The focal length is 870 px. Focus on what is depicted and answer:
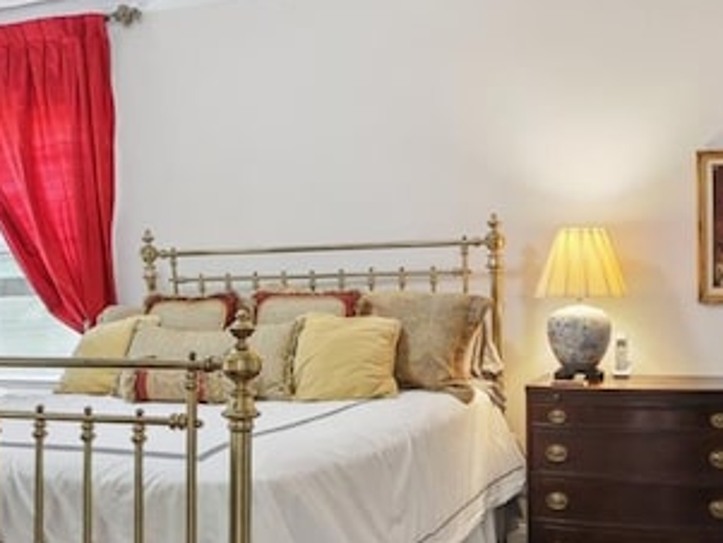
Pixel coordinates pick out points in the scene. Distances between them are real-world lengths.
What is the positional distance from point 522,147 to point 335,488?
7.41 feet

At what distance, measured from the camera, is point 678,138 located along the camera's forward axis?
3714 millimetres

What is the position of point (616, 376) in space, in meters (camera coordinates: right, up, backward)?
(1.08, -0.44, -3.60)

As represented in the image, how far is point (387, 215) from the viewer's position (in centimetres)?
420

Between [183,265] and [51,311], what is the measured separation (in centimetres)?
79

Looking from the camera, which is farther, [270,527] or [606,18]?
[606,18]

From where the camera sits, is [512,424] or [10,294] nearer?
[512,424]

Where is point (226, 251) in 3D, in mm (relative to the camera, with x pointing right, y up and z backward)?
(-680, 100, -4481)

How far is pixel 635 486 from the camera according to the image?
3169mm

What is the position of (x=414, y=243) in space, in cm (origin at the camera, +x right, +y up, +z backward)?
(25, 13, -407)

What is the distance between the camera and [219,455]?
2062 mm

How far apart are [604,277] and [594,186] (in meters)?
0.53

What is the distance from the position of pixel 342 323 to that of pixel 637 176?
4.81ft

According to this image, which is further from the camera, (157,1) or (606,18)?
(157,1)

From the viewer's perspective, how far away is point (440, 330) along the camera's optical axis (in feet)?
11.4

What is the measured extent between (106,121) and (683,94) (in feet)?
9.61

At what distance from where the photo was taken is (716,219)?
3625 millimetres

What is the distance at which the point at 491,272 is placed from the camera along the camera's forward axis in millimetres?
3927

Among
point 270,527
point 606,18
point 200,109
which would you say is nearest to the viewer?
point 270,527

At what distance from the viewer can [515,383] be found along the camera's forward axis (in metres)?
3.93

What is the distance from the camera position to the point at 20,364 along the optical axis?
2.17m

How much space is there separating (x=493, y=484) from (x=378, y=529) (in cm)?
124

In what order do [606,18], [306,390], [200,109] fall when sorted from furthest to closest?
1. [200,109]
2. [606,18]
3. [306,390]
